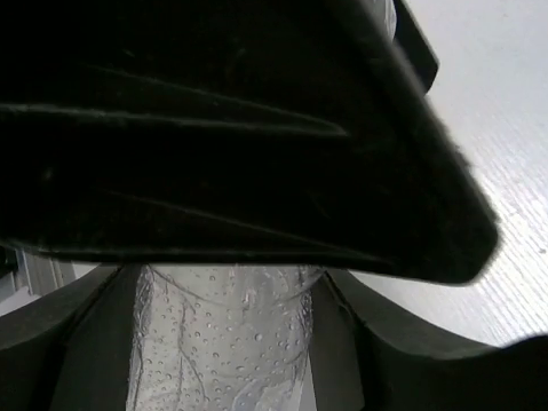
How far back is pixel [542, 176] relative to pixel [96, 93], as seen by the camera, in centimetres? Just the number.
19.2
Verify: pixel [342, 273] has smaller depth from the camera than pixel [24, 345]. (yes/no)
No.
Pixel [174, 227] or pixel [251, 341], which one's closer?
pixel [174, 227]
